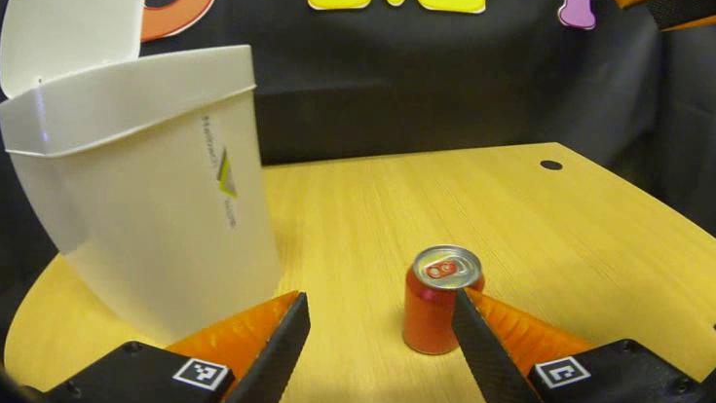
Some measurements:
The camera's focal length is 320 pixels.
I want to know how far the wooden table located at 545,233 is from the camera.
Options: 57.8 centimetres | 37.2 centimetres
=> 37.2 centimetres
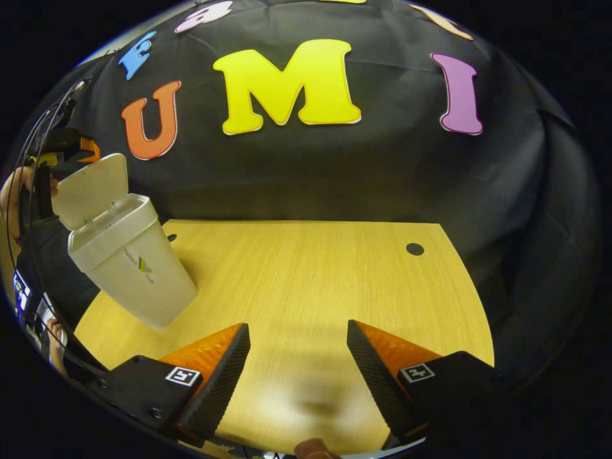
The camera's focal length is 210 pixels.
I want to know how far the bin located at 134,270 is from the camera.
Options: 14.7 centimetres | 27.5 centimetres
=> 27.5 centimetres
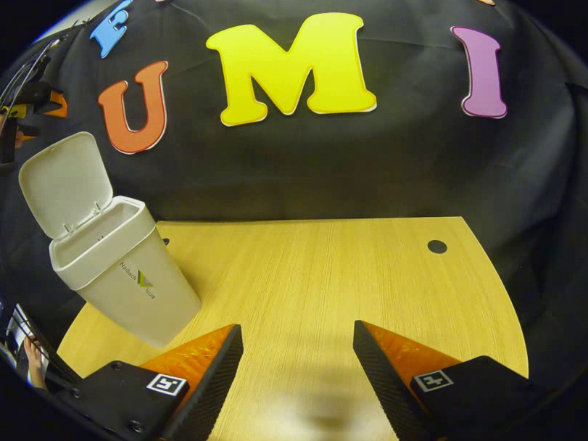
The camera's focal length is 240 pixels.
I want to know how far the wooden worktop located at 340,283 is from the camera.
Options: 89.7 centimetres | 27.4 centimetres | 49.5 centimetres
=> 49.5 centimetres
